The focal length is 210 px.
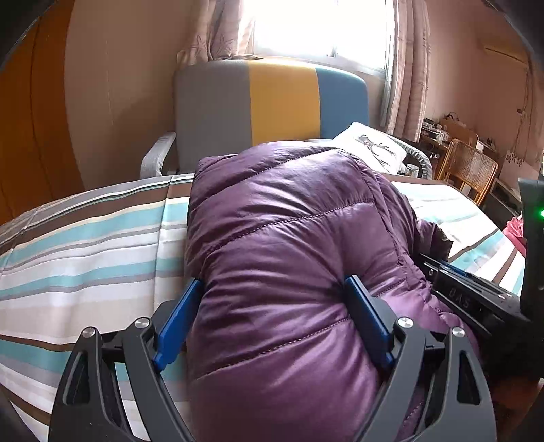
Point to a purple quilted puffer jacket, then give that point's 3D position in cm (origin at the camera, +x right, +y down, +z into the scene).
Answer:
(282, 238), at (0.6, 0.6, 10.8)

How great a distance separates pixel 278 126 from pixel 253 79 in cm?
26.9

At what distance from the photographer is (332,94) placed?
94.3cm

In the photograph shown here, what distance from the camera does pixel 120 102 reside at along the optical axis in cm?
83.8

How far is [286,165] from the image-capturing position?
14.1 cm

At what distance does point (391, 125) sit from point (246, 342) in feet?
5.638

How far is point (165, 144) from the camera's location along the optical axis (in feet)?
2.137

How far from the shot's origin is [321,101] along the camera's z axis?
0.944 meters

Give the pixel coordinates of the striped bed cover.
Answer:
(88, 238)

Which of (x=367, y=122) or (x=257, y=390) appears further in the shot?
(x=367, y=122)

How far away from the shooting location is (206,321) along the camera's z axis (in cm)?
9.1

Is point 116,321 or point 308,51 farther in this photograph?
point 308,51

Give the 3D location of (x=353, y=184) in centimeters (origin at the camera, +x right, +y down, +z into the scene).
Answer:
(5.8, -2.9, 13.6)

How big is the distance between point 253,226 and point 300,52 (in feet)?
4.765

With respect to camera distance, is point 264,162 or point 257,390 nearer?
point 257,390

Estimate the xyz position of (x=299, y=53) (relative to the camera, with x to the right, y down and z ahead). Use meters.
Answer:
(0.185, -1.124, 1.002)

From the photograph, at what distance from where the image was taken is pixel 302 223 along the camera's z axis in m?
0.116

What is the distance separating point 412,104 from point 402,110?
107 mm

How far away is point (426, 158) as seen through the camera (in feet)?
2.710
